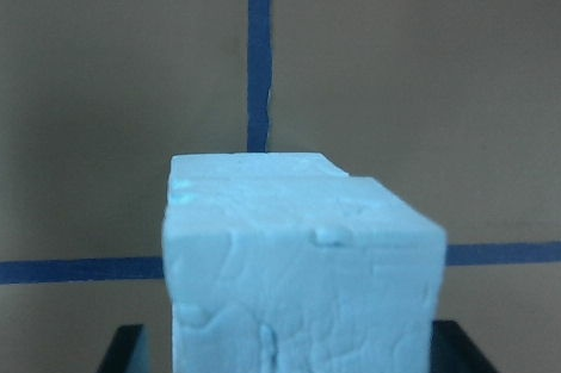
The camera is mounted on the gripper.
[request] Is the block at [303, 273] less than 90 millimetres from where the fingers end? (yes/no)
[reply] yes
